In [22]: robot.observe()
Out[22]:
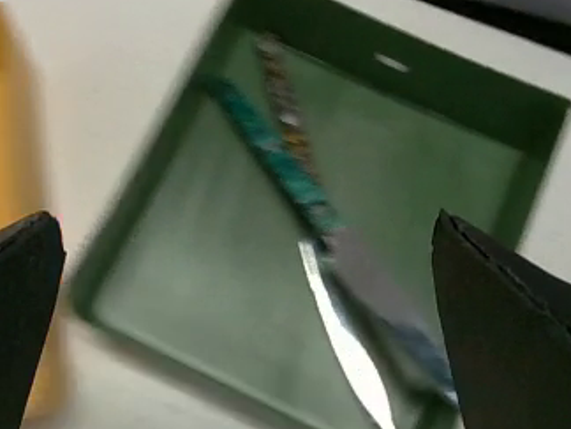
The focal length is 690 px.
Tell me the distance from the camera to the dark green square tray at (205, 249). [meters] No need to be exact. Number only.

0.37

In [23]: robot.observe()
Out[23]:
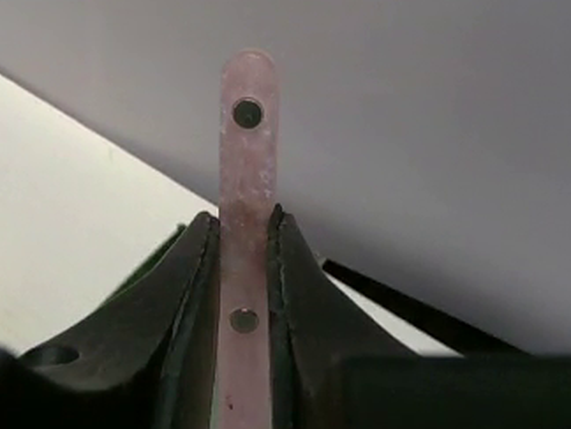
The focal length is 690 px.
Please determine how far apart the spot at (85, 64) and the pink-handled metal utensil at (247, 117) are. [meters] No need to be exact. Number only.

0.35

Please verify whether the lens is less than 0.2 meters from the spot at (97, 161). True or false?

false

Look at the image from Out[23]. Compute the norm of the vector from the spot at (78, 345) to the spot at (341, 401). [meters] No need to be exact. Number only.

0.05

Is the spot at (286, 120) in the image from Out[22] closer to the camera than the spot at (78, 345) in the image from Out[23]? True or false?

false

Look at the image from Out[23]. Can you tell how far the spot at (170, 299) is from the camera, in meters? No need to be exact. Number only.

0.10

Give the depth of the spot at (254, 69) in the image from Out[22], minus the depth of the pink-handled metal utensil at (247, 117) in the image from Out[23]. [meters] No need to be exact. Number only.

0.26

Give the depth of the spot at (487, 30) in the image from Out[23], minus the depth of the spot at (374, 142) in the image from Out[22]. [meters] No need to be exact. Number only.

-0.11

